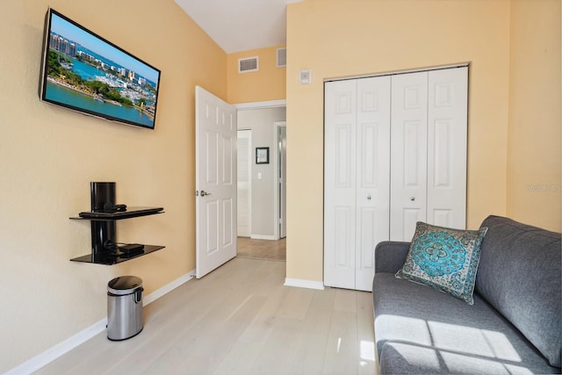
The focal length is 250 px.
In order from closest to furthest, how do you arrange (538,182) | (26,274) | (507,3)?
(26,274) → (538,182) → (507,3)

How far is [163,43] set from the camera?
2.39 meters

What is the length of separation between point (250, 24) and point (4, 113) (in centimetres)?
239

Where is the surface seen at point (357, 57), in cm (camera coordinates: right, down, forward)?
(72, -121, 236)

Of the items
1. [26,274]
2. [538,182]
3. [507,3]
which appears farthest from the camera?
[507,3]

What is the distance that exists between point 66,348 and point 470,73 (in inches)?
141

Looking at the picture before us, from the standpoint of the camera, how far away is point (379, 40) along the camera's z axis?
7.59ft

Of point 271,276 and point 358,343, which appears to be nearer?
point 358,343

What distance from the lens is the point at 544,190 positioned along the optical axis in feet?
5.31

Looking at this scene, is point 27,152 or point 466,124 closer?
point 27,152

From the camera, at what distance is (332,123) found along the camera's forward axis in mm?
2480

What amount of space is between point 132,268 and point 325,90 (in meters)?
2.36

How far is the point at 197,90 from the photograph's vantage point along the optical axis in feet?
8.61

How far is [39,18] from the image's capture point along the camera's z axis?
1.43 m

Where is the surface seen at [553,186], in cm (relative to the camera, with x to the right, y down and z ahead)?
(166, -1, 154)

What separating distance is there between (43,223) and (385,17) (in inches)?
119

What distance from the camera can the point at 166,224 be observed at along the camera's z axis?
245 centimetres

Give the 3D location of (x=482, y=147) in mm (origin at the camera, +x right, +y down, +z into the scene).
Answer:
(1682, -337, 2117)

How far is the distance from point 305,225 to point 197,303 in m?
1.21

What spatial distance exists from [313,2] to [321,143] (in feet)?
4.52

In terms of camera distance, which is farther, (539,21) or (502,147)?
(502,147)

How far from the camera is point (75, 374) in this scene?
4.59 ft

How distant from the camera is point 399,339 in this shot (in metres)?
1.02
